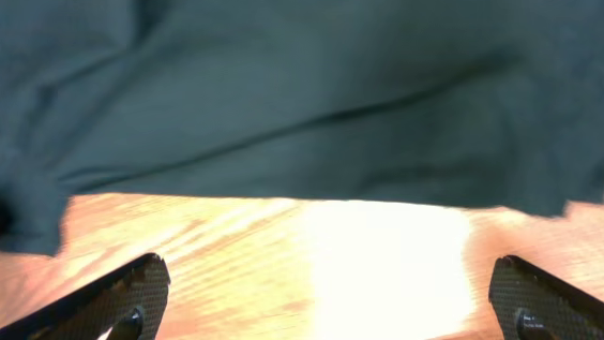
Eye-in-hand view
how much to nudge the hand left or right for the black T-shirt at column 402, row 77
5.0 cm to the right
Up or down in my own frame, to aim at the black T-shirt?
up
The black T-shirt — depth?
24.1 cm
